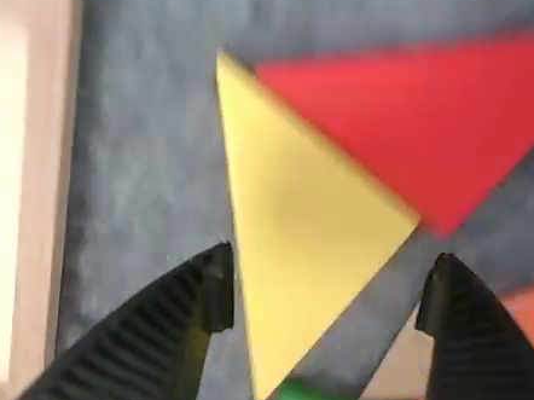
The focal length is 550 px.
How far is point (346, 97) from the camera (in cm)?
14.3
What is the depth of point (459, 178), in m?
0.145
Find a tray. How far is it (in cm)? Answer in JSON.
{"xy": [45, 189], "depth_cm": 14.6}
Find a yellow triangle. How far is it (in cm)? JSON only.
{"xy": [301, 210], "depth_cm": 14.6}
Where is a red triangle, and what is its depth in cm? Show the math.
Location: (445, 121)
Endpoints: (447, 44), (469, 213)
Size in pixels = sqrt((469 - 447)^2 + (213 - 44)^2) = 170 px
Physical size ≈ 4.5 cm
Depth = focal length * physical size / size in pixels = 550 * 4.5 / 170 = 14.6 cm
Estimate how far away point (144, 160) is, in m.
0.152
